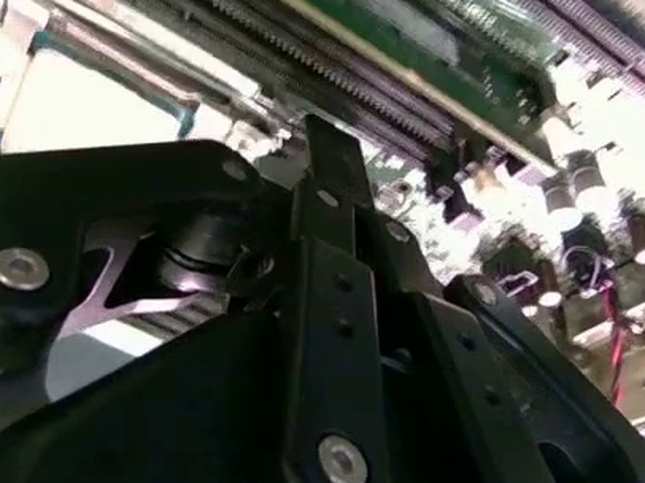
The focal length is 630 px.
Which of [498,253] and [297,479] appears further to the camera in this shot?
[498,253]

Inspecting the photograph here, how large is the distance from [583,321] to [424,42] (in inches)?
4.44

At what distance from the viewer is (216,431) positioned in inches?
2.79

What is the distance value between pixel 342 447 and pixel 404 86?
0.099 metres

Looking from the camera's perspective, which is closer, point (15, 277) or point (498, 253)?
point (15, 277)

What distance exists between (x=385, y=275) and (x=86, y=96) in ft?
0.291

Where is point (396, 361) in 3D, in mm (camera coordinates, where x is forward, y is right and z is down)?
(100, 11, 18)

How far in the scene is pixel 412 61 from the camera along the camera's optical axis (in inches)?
4.42

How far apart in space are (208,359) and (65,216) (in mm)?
27

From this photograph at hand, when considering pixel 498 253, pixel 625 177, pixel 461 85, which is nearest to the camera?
pixel 461 85

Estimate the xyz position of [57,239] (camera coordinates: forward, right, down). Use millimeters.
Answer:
(79, -34, 0)

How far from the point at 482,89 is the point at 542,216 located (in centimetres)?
6.7

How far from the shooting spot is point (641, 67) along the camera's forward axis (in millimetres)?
130

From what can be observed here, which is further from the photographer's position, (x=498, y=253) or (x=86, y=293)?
(x=498, y=253)

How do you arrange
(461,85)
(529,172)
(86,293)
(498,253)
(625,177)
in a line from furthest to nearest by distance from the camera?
(498,253) → (625,177) → (529,172) → (461,85) → (86,293)

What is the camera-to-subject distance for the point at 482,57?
0.131 metres

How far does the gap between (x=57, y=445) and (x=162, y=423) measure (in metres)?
0.012

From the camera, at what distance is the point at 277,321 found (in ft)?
0.292

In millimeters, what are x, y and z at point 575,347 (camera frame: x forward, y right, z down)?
(195, 75, 31)

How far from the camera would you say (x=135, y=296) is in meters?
0.106

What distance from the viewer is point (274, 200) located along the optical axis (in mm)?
119

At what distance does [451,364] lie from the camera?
0.090 meters

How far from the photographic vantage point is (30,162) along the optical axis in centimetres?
8.7
